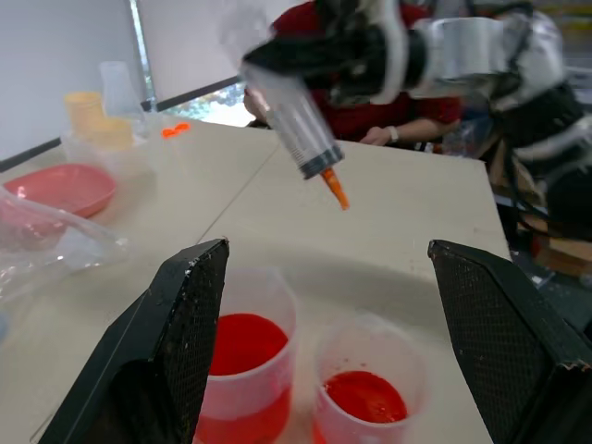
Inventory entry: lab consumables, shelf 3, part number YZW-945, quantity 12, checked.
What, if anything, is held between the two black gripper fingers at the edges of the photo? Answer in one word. Nothing
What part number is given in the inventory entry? The part number is YZW-945.
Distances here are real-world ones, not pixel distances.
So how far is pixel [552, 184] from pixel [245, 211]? 36.3 cm
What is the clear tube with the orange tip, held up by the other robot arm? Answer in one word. Syringe
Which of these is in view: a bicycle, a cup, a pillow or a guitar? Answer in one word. Cup
